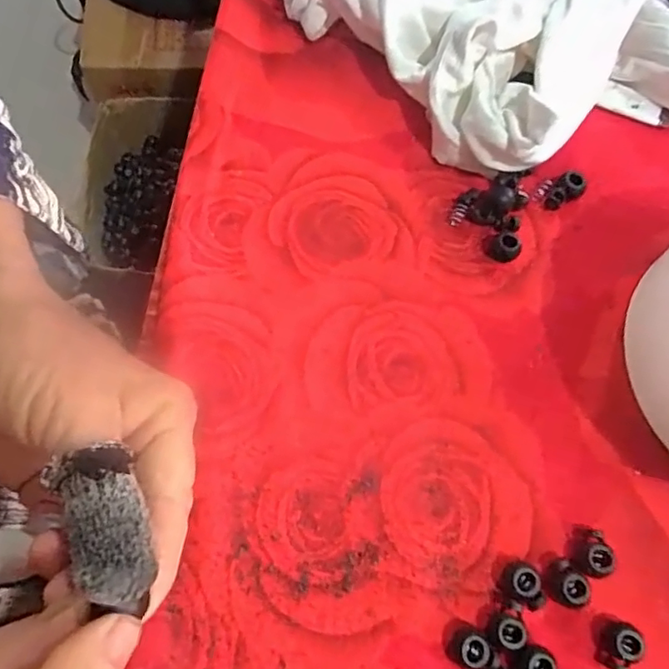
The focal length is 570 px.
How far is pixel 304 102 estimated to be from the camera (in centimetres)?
32.7

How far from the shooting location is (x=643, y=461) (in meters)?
0.27

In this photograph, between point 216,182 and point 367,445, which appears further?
point 216,182

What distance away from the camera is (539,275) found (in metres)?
0.30

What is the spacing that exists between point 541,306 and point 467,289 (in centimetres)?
3.9

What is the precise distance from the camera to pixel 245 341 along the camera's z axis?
269 millimetres

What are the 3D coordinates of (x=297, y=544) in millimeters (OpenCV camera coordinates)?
(-16, 90, 244)

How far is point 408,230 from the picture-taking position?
0.30m

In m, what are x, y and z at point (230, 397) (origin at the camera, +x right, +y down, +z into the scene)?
(-0.047, 0.029, 0.261)

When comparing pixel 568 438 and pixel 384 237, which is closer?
pixel 568 438

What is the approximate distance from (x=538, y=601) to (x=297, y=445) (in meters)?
0.12

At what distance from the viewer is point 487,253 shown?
0.992 ft

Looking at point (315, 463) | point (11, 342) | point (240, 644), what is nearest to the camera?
point (11, 342)

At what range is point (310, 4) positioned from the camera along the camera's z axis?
325mm

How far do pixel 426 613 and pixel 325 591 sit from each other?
1.69 inches

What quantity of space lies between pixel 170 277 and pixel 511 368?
0.564 ft

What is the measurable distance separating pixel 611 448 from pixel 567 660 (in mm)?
93

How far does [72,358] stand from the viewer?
0.19 m

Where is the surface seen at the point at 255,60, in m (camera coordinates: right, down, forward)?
(-0.047, -0.162, 0.337)

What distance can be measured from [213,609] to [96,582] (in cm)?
8.7

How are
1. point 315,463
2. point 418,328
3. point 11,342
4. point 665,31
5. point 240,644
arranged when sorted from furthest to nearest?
point 665,31 → point 418,328 → point 315,463 → point 240,644 → point 11,342

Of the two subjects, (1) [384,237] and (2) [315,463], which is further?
(1) [384,237]

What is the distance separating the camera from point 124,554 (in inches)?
6.42
